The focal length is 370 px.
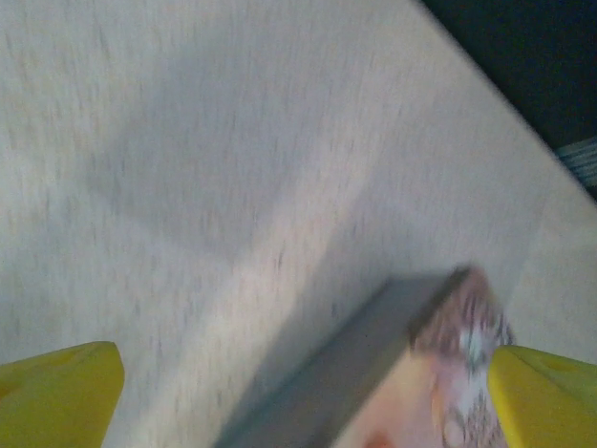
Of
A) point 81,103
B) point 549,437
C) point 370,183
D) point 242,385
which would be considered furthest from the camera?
point 370,183

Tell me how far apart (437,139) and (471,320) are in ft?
0.820

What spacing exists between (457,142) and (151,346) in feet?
1.389

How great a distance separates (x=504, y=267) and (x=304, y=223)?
32.4 centimetres

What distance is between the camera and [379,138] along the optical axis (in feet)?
1.265

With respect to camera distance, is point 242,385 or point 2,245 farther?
point 242,385

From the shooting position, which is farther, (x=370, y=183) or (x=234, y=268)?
(x=370, y=183)

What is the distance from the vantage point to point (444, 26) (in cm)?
53.1

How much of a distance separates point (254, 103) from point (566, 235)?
597 millimetres

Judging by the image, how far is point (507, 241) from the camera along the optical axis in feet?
1.643

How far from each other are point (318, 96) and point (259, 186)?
0.117 m

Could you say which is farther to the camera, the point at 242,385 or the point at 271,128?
the point at 271,128

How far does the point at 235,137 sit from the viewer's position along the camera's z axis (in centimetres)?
28.6

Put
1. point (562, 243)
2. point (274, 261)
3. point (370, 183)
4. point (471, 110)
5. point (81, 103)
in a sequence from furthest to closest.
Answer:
point (562, 243)
point (471, 110)
point (370, 183)
point (274, 261)
point (81, 103)

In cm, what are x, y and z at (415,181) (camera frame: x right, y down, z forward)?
(12.7, -4.7, 40.6)

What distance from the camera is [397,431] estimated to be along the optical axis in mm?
210

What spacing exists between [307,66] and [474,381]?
296mm

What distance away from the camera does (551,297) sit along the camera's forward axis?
1.790 feet

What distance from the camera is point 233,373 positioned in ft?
0.818

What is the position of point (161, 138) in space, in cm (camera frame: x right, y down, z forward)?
(-9.3, -5.8, 25.2)

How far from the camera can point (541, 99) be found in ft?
1.942

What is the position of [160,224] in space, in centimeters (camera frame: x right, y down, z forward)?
(-8.9, 0.0, 24.1)

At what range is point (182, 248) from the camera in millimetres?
246
